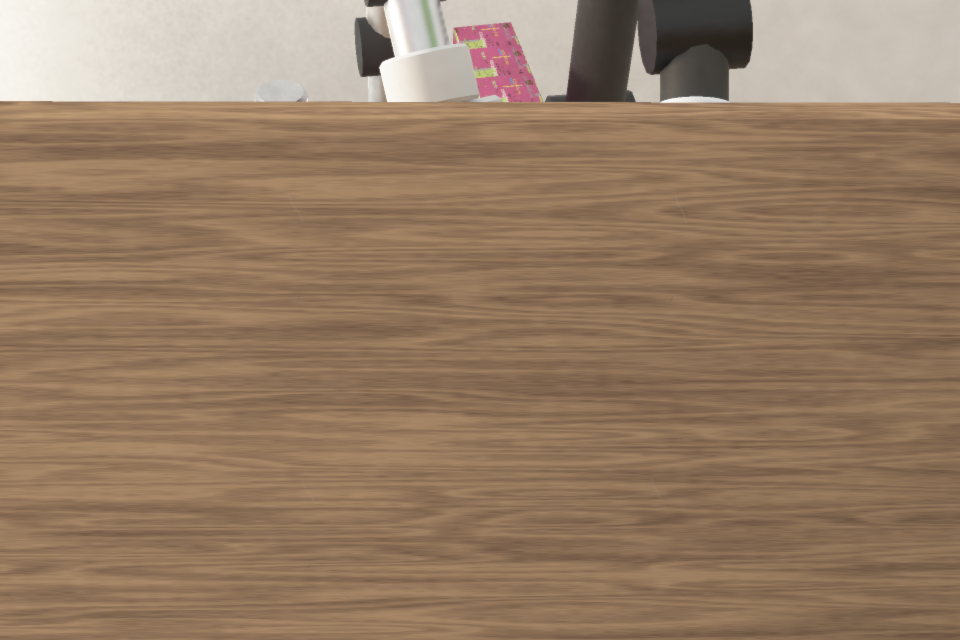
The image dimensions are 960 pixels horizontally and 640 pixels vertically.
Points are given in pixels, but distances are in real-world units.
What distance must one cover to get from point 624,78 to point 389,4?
45.5 cm

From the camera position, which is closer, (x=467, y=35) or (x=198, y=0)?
(x=467, y=35)

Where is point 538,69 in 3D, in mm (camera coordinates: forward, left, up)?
(2721, -69, 295)

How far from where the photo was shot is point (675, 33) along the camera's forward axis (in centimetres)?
193.2

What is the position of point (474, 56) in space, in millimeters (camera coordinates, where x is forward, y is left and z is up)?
(2216, 5, 253)

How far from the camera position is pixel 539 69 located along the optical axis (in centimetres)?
272.1

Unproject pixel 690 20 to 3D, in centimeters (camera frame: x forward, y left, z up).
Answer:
(193.4, -17.6, 25.1)

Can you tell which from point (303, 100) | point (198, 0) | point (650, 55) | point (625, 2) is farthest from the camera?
point (198, 0)

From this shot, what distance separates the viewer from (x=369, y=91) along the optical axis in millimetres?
2298

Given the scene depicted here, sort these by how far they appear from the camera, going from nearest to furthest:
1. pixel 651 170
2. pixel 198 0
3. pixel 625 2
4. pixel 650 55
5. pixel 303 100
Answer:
1. pixel 651 170
2. pixel 650 55
3. pixel 625 2
4. pixel 303 100
5. pixel 198 0

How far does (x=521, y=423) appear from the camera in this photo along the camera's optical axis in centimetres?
168.2

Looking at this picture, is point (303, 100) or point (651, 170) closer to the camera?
point (651, 170)

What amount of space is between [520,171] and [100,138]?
278 mm

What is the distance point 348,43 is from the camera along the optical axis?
2693 mm

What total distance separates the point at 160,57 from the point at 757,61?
0.701 metres

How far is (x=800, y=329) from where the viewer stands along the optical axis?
5.355ft

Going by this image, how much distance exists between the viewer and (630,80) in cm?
273.4

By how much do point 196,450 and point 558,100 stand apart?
72.7cm

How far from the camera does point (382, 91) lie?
2.282 m

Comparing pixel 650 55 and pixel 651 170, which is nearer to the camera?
pixel 651 170

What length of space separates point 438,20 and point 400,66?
51 millimetres

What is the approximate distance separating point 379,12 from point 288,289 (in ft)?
2.260

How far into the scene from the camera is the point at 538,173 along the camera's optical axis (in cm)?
154.3
